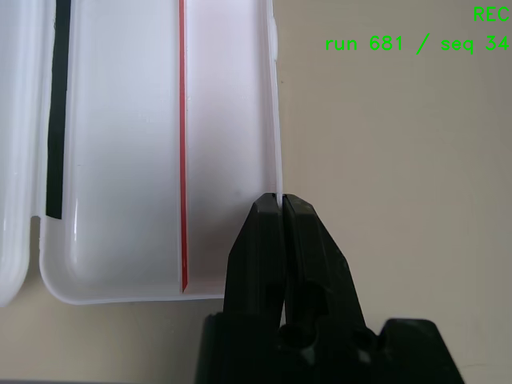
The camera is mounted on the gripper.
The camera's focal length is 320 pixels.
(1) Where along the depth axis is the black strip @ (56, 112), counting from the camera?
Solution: 12.2 cm
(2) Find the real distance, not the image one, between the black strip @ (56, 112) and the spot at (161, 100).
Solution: 4.0 cm
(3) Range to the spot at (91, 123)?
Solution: 12.4 cm
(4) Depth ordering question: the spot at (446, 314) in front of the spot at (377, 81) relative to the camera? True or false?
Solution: true
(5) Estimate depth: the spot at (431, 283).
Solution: 12.2 cm
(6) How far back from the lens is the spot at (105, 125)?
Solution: 12.4 cm
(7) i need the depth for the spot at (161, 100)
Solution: 12.7 cm
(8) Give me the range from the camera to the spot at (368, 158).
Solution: 13.4 cm
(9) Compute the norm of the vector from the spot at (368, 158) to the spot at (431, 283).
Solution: 5.5 cm
